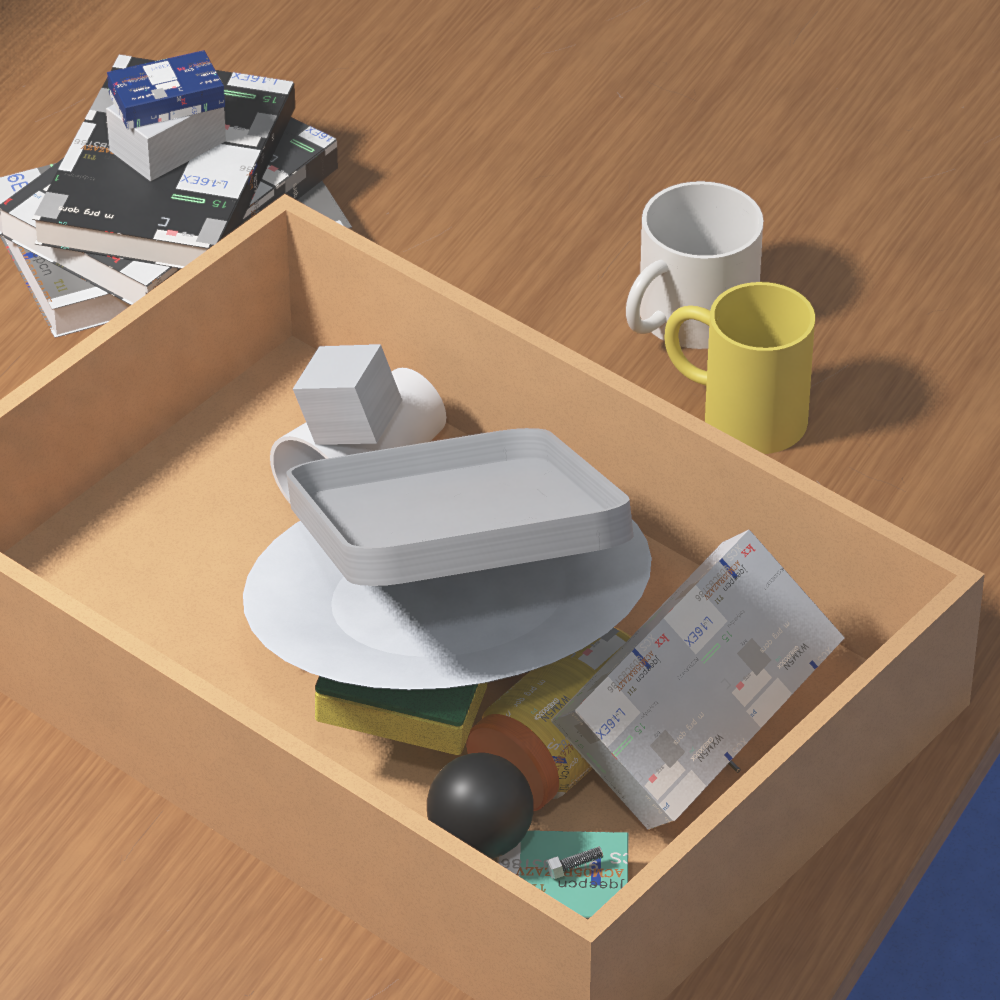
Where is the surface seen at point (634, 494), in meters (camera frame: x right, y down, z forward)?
(0.092, -0.004, 2.758)

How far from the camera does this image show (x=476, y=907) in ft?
7.936

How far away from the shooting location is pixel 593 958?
2.368 metres

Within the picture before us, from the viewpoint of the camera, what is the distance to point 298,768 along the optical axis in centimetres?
246.8

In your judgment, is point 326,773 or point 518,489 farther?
point 518,489

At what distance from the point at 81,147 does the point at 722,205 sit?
47.1cm

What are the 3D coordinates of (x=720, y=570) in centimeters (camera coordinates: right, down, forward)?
(14.1, 4.5, 257.9)

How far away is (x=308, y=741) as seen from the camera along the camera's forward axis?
8.639ft

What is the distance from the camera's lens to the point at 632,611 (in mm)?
2720

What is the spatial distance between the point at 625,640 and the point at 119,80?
2.034ft

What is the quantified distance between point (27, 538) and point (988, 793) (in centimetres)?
114.0

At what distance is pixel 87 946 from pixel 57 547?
14.04 inches

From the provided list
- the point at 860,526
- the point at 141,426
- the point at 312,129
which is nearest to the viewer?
the point at 860,526

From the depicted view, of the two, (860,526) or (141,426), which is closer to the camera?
(860,526)

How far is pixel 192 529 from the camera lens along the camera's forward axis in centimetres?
277.8

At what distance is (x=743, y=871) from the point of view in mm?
2487

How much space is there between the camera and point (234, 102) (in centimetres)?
300.2
